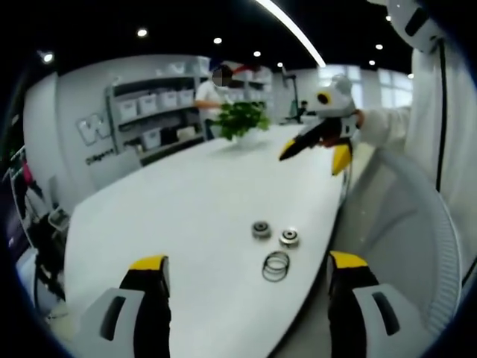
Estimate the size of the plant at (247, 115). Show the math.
Physical size ≈ 31.5 cm
Endpoints: (215, 125), (265, 110)
Apparent size = √((265 - 215)² + (125 - 110)²) = 52 px
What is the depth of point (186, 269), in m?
0.256
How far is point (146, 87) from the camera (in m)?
1.826
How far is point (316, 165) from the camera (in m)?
0.616
